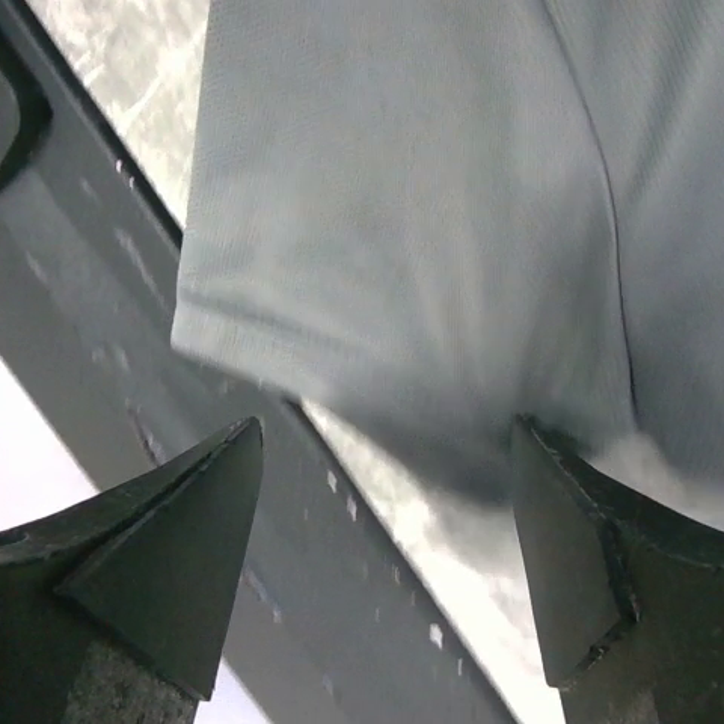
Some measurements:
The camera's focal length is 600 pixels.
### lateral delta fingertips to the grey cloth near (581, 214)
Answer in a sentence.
Taken left-right from the claw, the grey cloth is located 4.4 cm right.

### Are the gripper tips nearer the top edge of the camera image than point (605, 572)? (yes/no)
Yes.

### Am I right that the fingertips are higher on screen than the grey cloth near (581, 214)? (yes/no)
No.

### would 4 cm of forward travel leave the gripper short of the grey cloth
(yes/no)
No.

